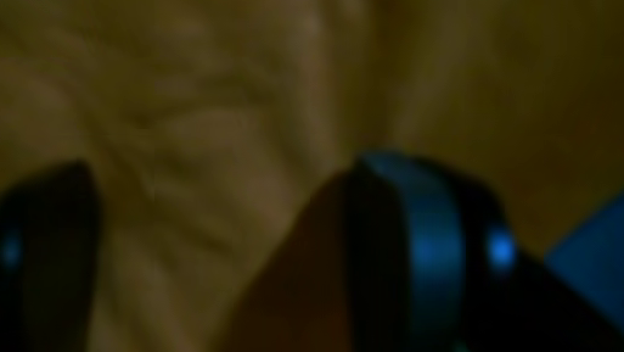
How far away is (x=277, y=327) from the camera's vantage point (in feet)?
0.38

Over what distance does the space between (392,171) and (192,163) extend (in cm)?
4.0

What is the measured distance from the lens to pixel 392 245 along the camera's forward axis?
0.265ft

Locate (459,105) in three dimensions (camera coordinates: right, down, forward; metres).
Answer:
(0.023, -0.011, 0.110)

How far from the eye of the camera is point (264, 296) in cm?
11.6

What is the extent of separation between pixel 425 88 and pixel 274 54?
0.03 meters

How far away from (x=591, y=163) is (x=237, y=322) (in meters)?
0.06

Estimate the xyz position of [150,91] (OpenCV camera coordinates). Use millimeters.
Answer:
(-28, -14, 113)

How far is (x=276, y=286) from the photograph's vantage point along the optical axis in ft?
0.38

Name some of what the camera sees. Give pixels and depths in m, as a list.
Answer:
- t-shirt [185, 42]: 0.112 m

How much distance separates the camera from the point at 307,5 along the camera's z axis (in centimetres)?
11.1

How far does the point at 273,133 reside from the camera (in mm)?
112

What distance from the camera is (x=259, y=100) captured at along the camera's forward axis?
112 mm

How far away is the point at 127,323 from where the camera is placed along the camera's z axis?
0.12m

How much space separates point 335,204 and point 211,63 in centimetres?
3.1
